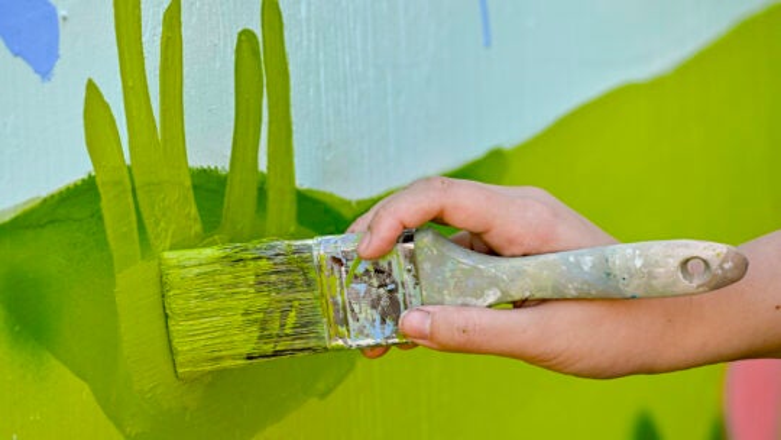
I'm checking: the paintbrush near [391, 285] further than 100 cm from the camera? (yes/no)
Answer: No.
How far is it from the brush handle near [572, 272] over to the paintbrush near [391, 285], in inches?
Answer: 3 in.
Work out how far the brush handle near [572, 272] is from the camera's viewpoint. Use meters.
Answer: 0.80 m.
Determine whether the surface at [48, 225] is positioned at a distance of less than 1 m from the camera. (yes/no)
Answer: Yes.
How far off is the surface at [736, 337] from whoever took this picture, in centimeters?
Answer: 87 cm.
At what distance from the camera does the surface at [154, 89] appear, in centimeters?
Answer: 83 cm.
